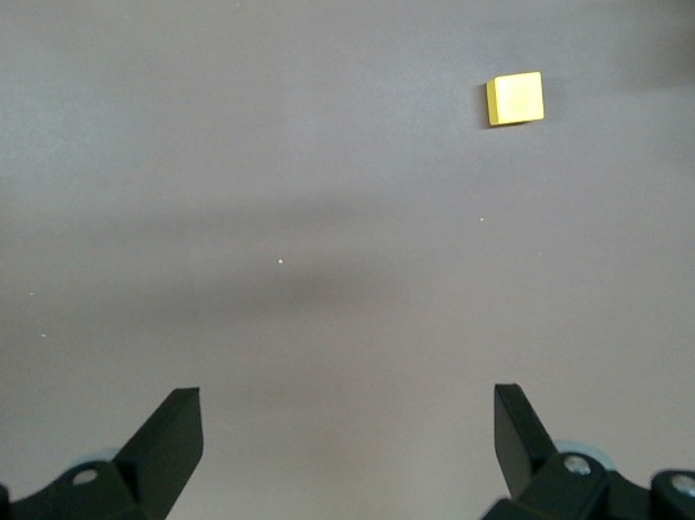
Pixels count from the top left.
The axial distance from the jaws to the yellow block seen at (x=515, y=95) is 38.1 cm.
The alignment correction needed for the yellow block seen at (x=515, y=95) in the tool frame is 15.7 cm to the right and 14.2 cm up.
